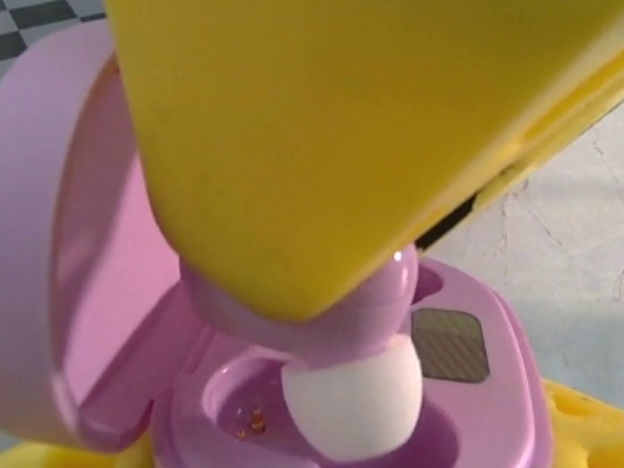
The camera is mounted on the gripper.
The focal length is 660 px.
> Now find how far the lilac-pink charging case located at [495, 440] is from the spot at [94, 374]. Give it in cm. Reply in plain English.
The real-world distance between the spot at [94, 374] and the lilac-pink charging case located at [495, 440] is approximately 4.0 cm.
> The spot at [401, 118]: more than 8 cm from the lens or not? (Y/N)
N
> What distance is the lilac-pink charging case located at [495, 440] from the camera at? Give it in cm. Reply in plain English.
The camera depth at the lilac-pink charging case located at [495, 440] is 6.1 cm.
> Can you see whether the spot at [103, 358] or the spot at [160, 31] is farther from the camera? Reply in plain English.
Checking the spot at [103, 358] against the spot at [160, 31], the farther from the camera turns out to be the spot at [103, 358].
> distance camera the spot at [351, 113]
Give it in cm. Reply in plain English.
The spot at [351, 113] has a depth from the camera of 3.4 cm.
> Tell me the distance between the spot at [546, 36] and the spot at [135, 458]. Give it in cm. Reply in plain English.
The straight-line distance between the spot at [546, 36] and the spot at [135, 458] is 5.9 cm.
